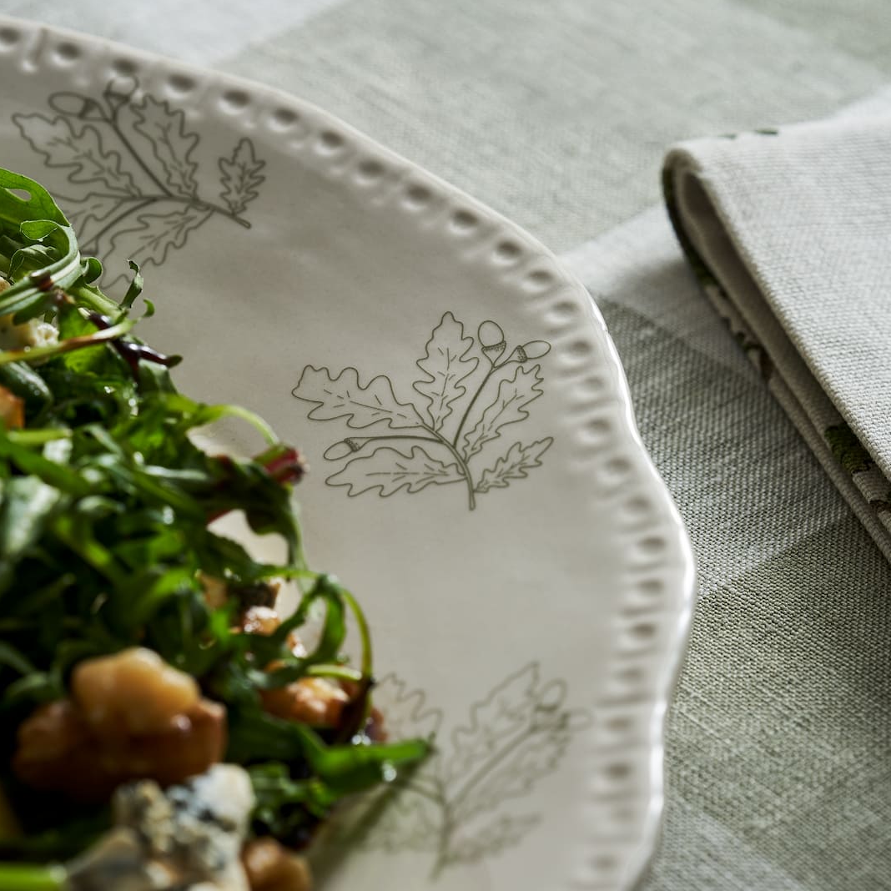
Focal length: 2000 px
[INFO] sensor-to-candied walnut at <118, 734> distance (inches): 10.4
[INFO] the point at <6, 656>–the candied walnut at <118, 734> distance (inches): 0.9
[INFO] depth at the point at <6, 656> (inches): 10.8
